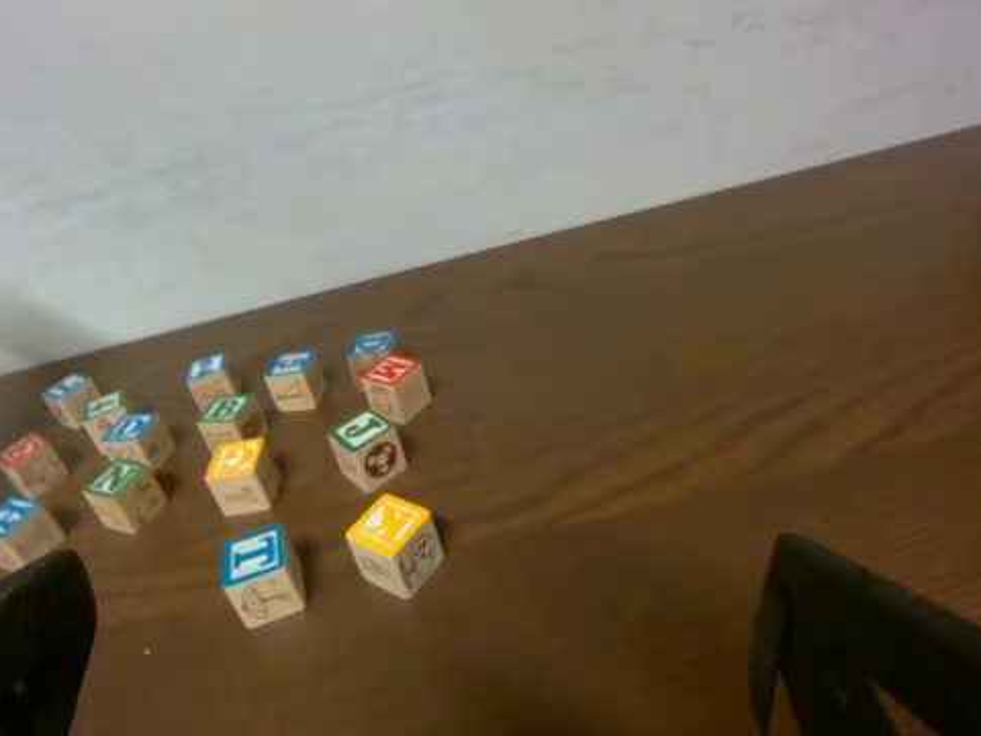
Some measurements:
Q1. Determine the left-right offset of the yellow block located at x=395, y=518 from the fingertips. Answer in a sentence.
A1. My estimate is 0.4 inches to the left.

Q2. Determine if the end effector, advanced 5 inches along its pointing direction, would still be short of the yellow block located at x=395, y=518. Return a boolean.
A2. true

